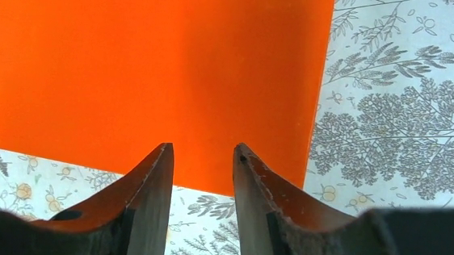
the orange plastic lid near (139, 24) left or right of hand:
left
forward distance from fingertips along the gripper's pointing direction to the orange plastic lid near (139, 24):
13.8 cm
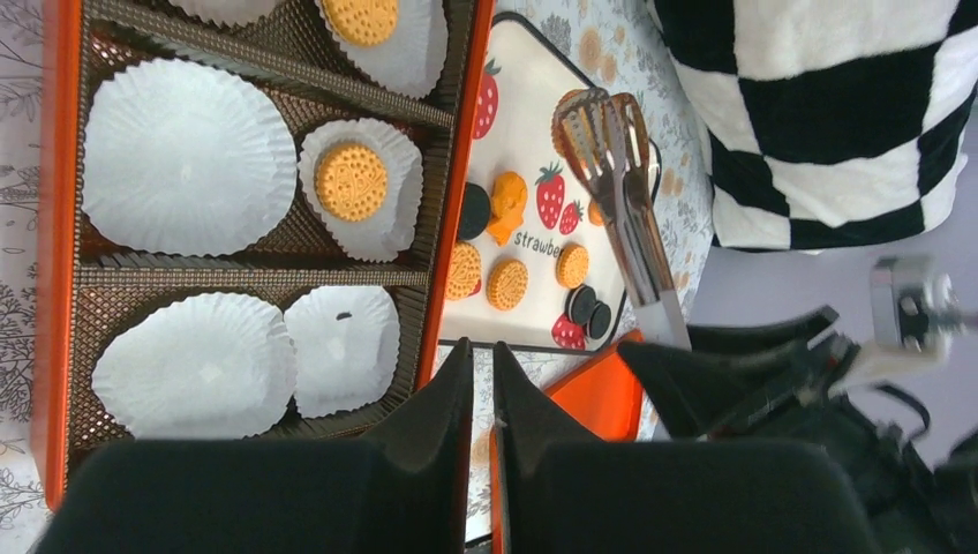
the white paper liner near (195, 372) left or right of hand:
left
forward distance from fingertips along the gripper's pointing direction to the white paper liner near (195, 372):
5.7 cm
